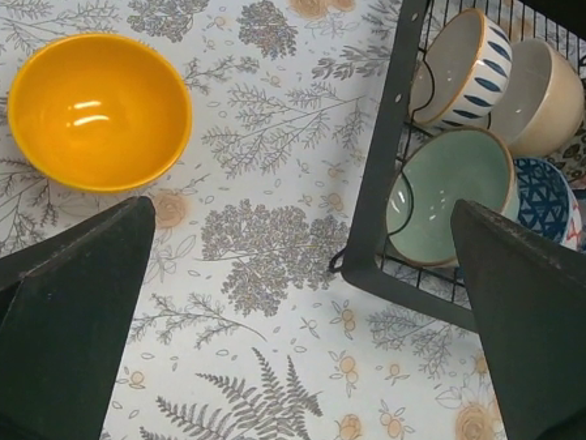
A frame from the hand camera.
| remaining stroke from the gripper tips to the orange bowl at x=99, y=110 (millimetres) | 167 |
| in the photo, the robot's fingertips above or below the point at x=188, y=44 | below |
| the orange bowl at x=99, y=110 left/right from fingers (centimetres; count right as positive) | -14.5 |
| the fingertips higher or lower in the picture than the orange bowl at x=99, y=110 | lower |
